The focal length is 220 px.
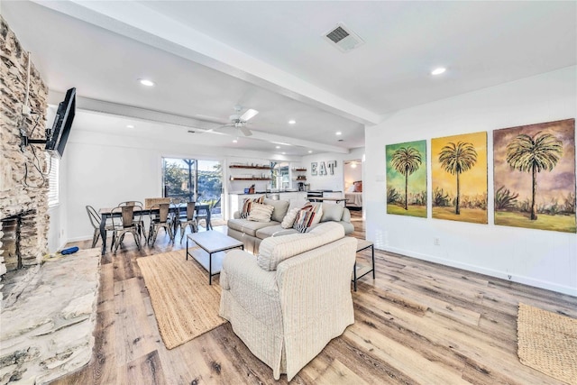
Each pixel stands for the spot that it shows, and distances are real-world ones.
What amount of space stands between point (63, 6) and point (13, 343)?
2225 mm

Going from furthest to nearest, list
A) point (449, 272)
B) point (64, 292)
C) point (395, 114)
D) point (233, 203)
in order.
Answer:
point (233, 203), point (395, 114), point (449, 272), point (64, 292)

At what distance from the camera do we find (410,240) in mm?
3824

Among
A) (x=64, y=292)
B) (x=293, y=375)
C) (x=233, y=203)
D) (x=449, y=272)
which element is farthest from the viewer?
(x=233, y=203)

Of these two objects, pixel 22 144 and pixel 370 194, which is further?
pixel 370 194

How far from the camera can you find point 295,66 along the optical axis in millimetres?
2410

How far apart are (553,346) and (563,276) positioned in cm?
140

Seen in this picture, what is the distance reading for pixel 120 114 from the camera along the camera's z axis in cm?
352

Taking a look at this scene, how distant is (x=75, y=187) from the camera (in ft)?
16.7

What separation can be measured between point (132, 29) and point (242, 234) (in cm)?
341

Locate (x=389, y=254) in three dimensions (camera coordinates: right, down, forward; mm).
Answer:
(1782, 1103, 3928)

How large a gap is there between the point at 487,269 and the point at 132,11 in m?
4.78

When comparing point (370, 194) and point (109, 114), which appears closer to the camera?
point (109, 114)

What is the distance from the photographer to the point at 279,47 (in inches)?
81.8

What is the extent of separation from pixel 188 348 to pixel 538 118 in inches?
178

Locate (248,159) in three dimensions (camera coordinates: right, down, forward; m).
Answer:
(-1.50, -1.25, 8.30)

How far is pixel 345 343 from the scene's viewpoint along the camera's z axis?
1.84 meters

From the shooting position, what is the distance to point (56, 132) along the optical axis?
6.57ft

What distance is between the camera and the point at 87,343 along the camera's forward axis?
1672 mm

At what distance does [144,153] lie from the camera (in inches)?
236

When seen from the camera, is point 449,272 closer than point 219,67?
No

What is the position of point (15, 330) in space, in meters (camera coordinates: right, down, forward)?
(-1.82, 0.92, 1.48)

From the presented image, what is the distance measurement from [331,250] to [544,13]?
2461 millimetres
